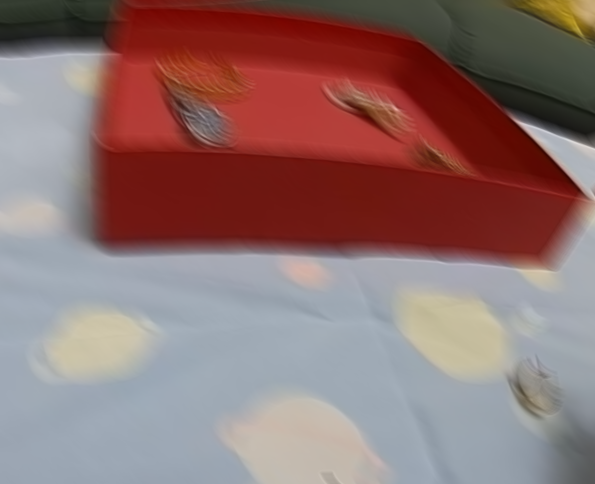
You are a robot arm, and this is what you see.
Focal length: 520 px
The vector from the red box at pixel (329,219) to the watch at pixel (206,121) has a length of 10.5 cm.
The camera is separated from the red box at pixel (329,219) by 22.6 cm.
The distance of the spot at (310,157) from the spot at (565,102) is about 103.0 cm.
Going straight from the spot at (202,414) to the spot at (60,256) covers 9.4 cm.
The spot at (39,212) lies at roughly 22.0 cm from the camera.
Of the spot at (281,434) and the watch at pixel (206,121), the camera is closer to the spot at (281,434).
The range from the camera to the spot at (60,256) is 20.1 cm.
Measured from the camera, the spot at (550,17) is 121.3 cm away.
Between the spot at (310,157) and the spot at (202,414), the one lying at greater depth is the spot at (310,157).
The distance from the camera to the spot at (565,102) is 101.0 cm.
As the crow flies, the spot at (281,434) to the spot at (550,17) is 143.6 cm.
